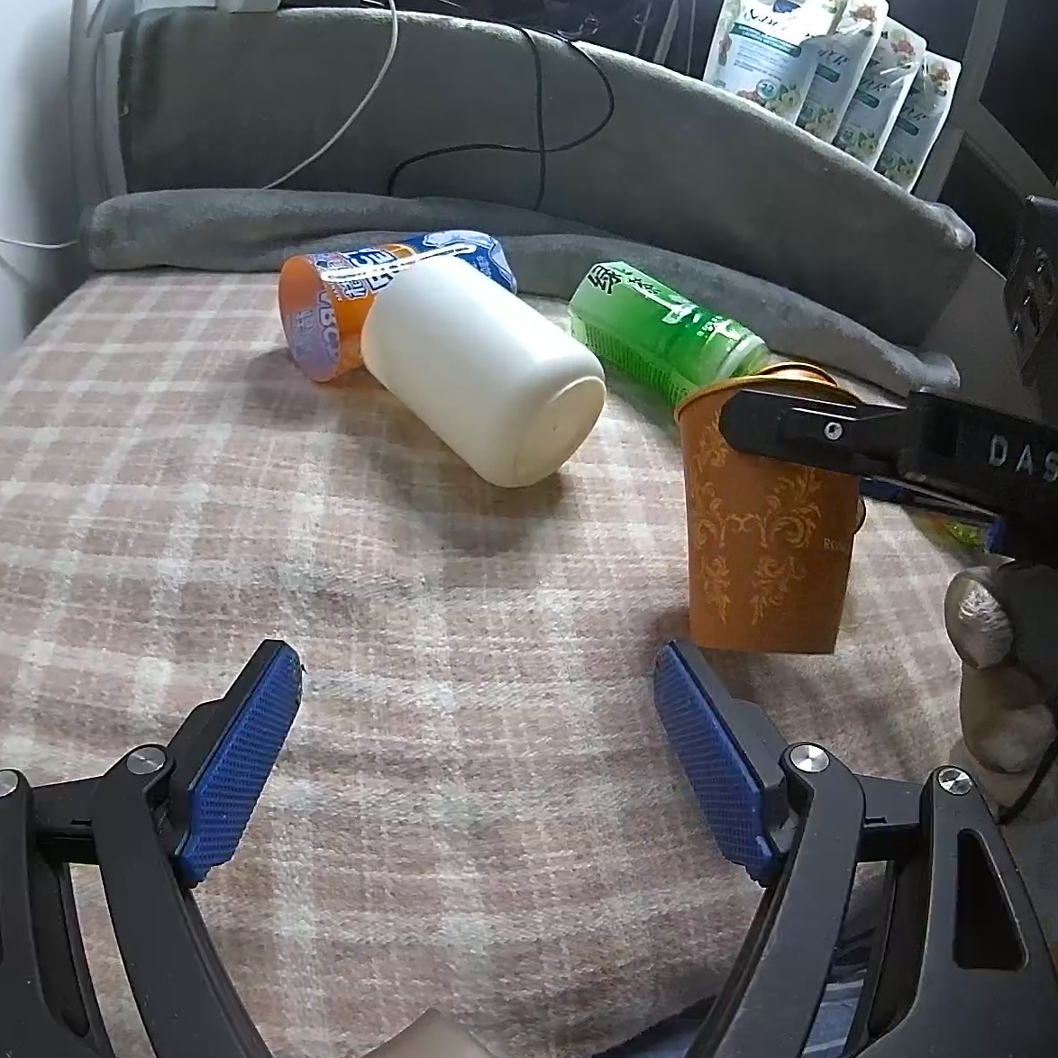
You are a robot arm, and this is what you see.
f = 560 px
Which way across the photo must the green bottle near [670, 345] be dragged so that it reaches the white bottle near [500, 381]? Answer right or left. left
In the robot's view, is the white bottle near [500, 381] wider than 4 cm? Yes.
